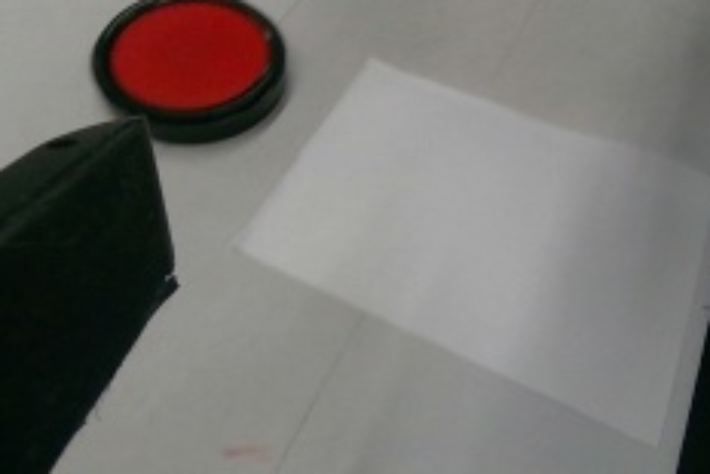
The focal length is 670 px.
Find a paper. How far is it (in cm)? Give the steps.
Location: (506, 230)
Endpoints: (313, 138), (689, 316)
Size in the image = √((689 − 313)² + (316 − 138)²) = 416 px
True size ≈ 15.0 cm
Distance = focal length × true size ÷ size in the image = 670 × 15.0 ÷ 416 = 24.2 cm
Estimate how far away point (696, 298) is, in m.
0.236
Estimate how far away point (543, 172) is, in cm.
25.7
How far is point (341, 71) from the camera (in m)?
0.270
